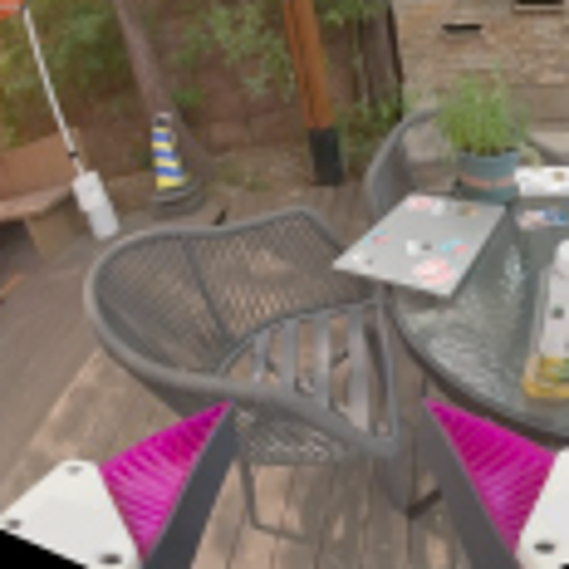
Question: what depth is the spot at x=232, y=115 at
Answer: It's 330 cm away.

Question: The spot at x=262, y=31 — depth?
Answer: Roughly 251 cm.

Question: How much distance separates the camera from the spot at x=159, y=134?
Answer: That's 295 cm.

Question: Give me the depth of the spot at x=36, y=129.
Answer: Close to 303 cm.

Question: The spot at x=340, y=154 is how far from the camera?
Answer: It's 282 cm away.

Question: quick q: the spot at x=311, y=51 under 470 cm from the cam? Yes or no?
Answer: yes

